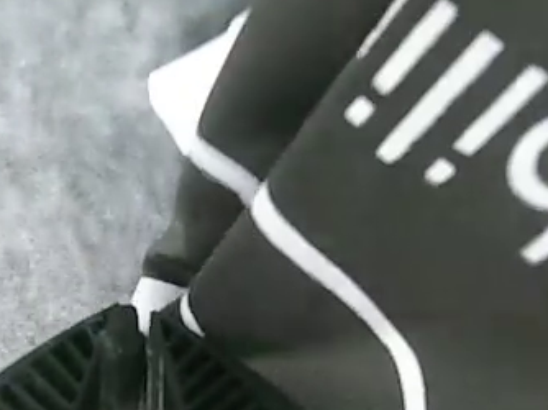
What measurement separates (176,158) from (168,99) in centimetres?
3.2

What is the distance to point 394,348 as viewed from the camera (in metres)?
0.12

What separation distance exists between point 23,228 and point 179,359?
0.238 feet

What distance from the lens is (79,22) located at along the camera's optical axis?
5.67 inches

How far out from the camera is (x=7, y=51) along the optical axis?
5.77 inches

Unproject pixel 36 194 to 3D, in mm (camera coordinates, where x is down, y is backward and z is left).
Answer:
(-2, -165, 54)

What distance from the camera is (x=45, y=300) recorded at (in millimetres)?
182

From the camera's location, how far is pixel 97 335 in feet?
0.40

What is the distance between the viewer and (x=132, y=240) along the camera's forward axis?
6.80 inches

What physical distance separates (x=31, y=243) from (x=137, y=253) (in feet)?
0.08

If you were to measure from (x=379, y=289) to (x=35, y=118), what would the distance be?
3.29 inches

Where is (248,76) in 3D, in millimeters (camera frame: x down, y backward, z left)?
(-21, -122, 4)

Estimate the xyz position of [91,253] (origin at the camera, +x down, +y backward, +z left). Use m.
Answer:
(0.012, -0.174, 0.044)

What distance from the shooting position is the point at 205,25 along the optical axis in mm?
145

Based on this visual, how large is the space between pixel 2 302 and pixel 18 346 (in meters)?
0.01

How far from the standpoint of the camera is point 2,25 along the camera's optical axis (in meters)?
0.14

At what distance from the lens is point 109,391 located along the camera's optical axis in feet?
0.39
